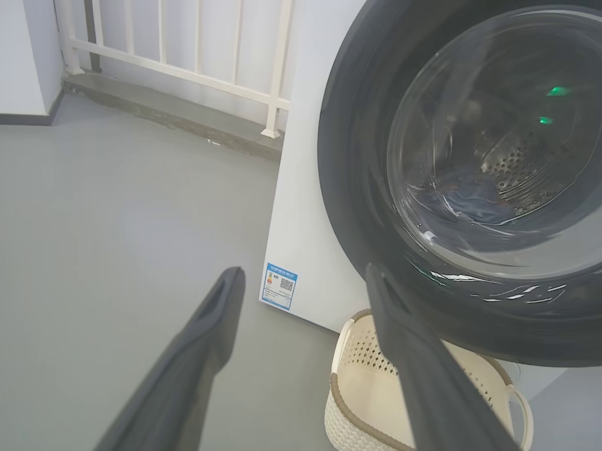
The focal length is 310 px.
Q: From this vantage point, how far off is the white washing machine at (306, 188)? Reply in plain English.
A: Roughly 493 millimetres from the viewpoint.
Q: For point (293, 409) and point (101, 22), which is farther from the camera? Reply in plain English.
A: It's point (101, 22).
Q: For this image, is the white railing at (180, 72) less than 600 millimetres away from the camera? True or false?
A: False
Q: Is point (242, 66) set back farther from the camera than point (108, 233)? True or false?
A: True
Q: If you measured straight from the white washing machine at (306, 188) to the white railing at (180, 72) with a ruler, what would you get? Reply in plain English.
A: It comes to 1018 millimetres.
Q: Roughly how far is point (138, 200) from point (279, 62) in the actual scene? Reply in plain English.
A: Around 661 millimetres, point to point.
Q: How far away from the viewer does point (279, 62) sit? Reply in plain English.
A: It's about 1060 millimetres away.
